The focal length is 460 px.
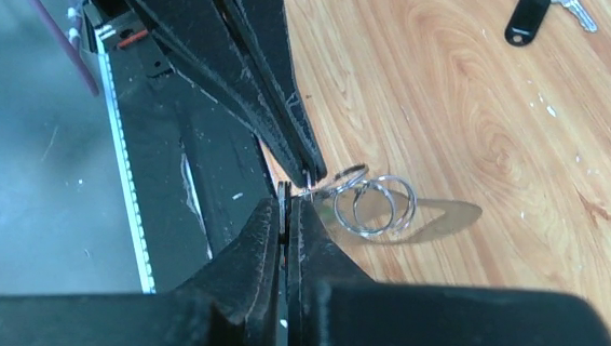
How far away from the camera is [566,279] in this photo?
12.19 inches

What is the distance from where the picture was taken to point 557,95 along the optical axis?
33.9 centimetres

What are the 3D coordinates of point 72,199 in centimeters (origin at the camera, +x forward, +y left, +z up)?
(41.9, 21.6, -2.5)

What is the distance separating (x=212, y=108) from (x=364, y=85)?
0.439 ft

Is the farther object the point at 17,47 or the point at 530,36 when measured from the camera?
the point at 17,47

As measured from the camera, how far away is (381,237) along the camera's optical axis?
34.6 centimetres

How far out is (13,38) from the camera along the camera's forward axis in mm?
493

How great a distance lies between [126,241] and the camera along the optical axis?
39.4 cm

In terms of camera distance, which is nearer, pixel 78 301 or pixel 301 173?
pixel 78 301

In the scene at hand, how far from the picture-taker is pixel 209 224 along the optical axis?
37.9cm

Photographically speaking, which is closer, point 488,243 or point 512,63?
point 488,243

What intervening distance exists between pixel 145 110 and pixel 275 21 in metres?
0.318

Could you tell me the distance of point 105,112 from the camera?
17.11 inches

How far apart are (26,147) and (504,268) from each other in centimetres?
44.3

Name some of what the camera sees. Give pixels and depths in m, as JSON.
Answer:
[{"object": "black-tagged key", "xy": [533, 12], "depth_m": 0.353}]

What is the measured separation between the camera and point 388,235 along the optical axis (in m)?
0.345

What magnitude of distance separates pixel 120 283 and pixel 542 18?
0.396m

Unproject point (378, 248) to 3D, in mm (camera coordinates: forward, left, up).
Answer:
(345, -53, -55)
